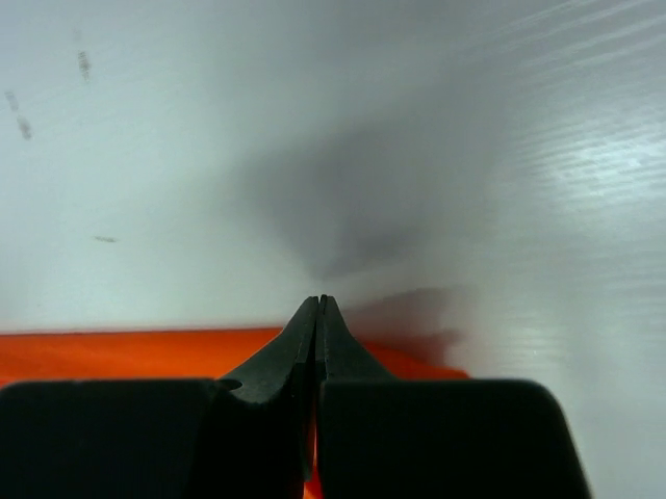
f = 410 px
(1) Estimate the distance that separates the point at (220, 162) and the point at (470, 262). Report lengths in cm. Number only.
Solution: 8.8
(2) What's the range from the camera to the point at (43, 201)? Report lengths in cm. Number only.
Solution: 17.1
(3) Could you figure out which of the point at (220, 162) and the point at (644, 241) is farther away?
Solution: point at (220, 162)
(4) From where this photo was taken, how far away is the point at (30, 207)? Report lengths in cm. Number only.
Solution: 17.6
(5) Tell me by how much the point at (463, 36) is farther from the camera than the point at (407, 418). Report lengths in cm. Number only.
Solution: 6.1
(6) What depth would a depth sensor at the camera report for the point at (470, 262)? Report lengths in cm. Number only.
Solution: 13.2
